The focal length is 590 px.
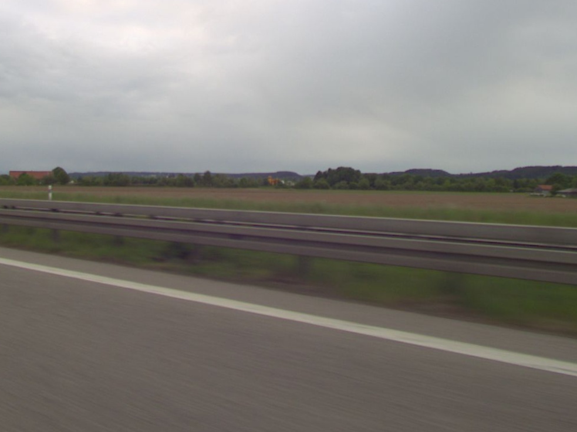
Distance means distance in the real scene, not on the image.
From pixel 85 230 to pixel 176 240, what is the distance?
2343mm

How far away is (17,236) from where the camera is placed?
460 inches

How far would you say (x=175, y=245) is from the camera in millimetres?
10030

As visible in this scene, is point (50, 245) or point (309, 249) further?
point (50, 245)

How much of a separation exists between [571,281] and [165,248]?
7263 millimetres

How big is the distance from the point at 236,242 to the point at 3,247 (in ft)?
18.8

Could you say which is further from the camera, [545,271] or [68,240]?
[68,240]

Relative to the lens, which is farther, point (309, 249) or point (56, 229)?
point (56, 229)

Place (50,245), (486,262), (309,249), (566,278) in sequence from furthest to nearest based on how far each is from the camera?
(50,245)
(309,249)
(486,262)
(566,278)

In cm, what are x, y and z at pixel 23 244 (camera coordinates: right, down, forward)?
(-537, 58, 1138)

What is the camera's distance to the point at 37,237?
1160 centimetres

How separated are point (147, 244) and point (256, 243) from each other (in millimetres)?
3505

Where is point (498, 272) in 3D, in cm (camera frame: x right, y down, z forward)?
(211, 54, 635)

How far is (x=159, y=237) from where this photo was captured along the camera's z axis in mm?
9155

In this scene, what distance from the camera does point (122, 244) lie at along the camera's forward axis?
36.0 ft

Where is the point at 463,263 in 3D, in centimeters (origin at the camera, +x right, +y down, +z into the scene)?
(183, 47, 658)

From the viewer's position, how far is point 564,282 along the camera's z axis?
5.98 meters

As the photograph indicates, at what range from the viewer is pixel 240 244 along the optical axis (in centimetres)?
815

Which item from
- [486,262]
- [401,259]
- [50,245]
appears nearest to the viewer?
[486,262]

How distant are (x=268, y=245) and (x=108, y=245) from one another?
4.61 m

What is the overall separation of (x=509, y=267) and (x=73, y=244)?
8311 mm

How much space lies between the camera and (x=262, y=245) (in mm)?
7954

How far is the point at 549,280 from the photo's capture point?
609cm
